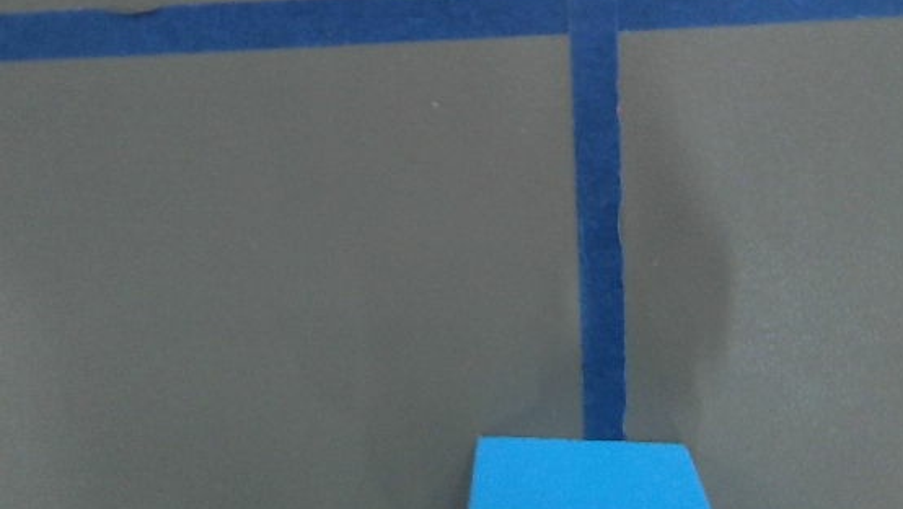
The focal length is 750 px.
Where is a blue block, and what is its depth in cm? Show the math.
Location: (545, 495)
Edges: (471, 495), (704, 495)
Apparent size = 704 - 471 = 233 px
Actual size ≈ 4.8 cm
Distance = focal length × actual size / apparent size = 750 × 4.8 / 233 = 15.5 cm
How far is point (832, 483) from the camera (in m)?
0.181
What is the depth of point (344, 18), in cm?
16.1
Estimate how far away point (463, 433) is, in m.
0.178
